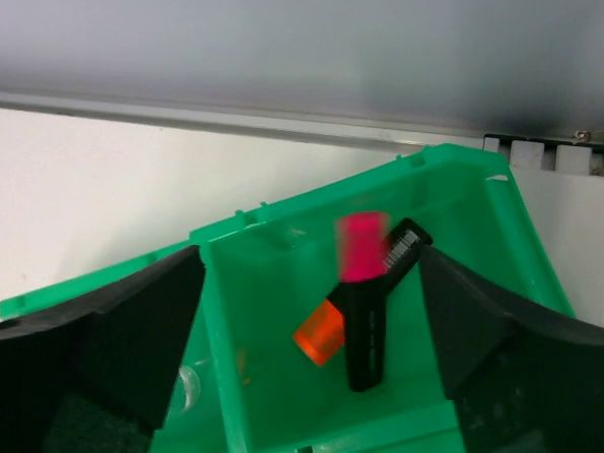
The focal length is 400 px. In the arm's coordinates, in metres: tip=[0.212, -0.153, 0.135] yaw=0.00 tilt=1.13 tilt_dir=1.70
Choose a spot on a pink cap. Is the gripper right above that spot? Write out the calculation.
Pink cap: pixel (362, 230)
Spot straight below the gripper: (356, 274)
Error right in the picture ≈ 0.005 m
Error up in the picture ≈ 0.025 m
Picture right, in the arm's axes = (cos(yaw), sin(yaw)) = (cos(0.00), sin(0.00)) = (1.000, 0.000)
Picture up, in the arm's axes = (-sin(yaw), cos(yaw)) = (0.000, 1.000)
Move = error right * picture right + error up * picture up = 0.005 * (1.000, 0.000) + 0.025 * (0.000, 1.000) = (0.005, 0.025) m
New position = tip + move = (0.212, -0.153) + (0.005, 0.025) = (0.217, -0.128) m
Length of the move = sqrt(0.005^2 + 0.025^2) = 0.025 m
Lined up (within 0.02 m)? 0.025 >= 0.02, so no
